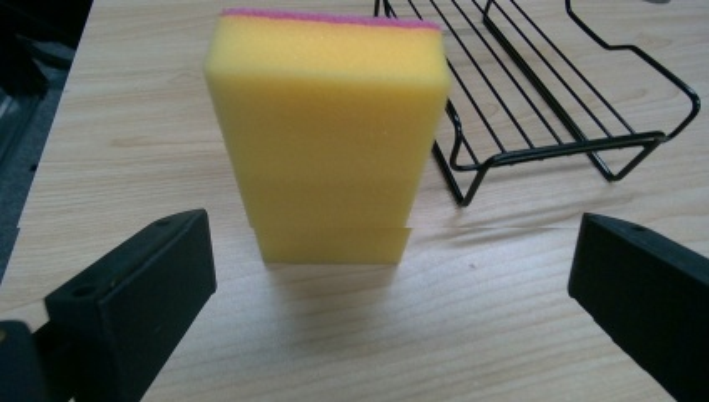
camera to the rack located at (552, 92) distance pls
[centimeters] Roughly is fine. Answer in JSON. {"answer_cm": 28}
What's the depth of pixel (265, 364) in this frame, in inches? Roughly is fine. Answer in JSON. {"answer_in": 6}
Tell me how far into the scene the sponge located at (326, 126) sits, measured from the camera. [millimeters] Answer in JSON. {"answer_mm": 112}
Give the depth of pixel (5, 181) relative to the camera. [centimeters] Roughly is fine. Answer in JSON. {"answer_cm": 92}
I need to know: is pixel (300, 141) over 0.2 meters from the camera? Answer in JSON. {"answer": false}
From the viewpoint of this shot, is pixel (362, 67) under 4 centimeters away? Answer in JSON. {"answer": false}
